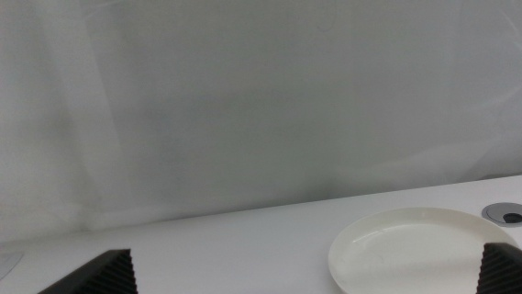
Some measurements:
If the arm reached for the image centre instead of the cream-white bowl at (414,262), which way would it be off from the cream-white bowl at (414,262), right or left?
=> left
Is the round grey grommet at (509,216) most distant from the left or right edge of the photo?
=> left
